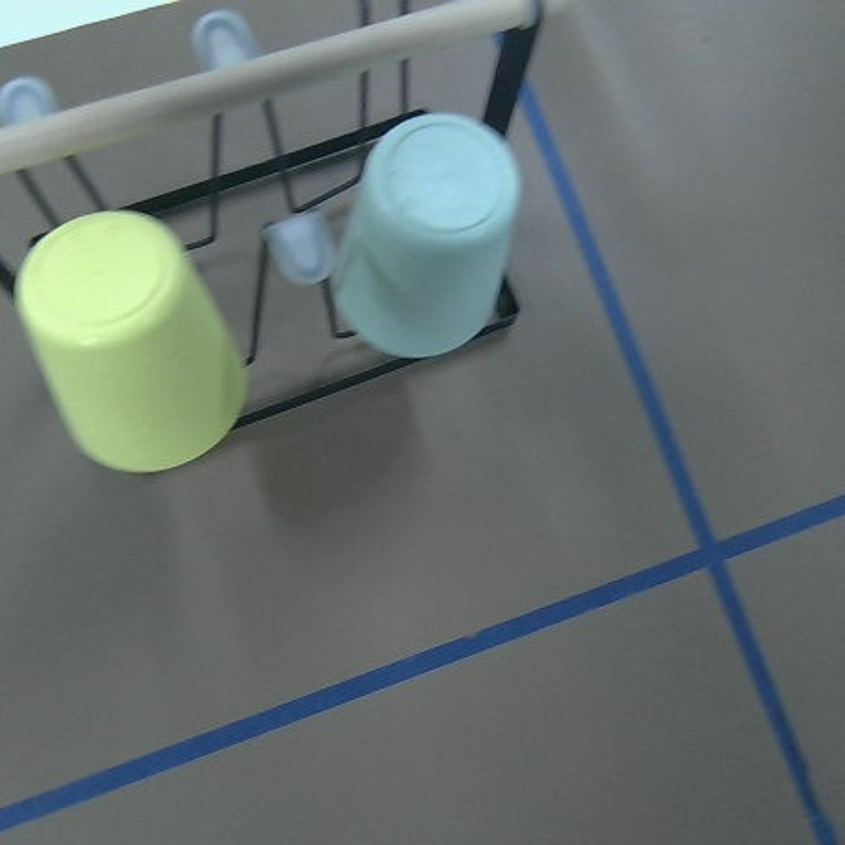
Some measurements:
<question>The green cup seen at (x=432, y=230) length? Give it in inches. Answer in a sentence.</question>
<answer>The maximum extent of the green cup seen at (x=432, y=230) is roughly 4.1 in.</answer>
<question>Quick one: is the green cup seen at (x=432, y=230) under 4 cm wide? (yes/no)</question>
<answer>no</answer>
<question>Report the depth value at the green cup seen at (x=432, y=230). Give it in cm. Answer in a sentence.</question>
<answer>The green cup seen at (x=432, y=230) lies at roughly 30.8 cm from the camera.</answer>
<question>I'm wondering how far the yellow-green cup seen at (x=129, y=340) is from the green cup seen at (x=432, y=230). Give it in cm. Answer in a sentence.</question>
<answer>Taking depth into account, the green cup seen at (x=432, y=230) and the yellow-green cup seen at (x=129, y=340) are 11.4 cm apart.</answer>
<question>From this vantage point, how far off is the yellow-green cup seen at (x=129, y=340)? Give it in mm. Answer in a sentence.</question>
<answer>Measured from the camera, the yellow-green cup seen at (x=129, y=340) is 294 mm away.</answer>
